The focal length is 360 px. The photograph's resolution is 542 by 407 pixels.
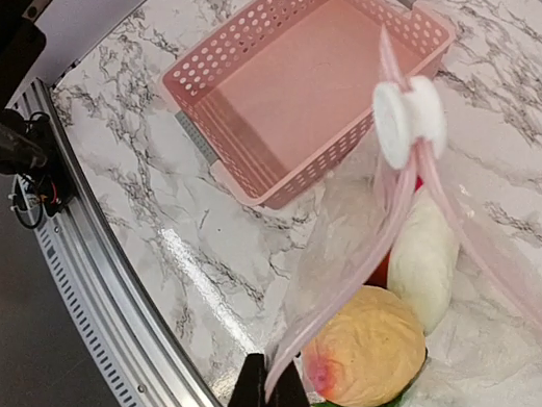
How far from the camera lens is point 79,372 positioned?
0.437 meters

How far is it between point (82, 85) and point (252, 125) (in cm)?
34.6

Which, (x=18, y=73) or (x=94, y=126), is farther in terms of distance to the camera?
(x=94, y=126)

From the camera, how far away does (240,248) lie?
41.8 cm

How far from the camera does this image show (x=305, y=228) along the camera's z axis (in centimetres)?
40.3

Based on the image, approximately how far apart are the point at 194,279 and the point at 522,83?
1.600 feet

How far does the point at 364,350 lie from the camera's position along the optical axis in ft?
0.564

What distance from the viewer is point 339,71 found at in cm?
42.9

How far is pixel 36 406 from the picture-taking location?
0.445 meters

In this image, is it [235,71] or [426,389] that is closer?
[426,389]

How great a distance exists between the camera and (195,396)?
0.392 metres

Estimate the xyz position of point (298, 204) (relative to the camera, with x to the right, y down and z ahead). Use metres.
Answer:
(0.031, 0.001, 0.411)

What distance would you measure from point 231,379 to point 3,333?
44.4cm

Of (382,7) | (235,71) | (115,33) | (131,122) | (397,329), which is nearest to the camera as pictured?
(397,329)

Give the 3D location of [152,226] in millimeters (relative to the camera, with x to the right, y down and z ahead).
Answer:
(-155, 31, 453)

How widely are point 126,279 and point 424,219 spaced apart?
38.0 centimetres

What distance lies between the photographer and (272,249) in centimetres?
40.8

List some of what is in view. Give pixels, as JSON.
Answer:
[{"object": "white slider", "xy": [407, 117]}]
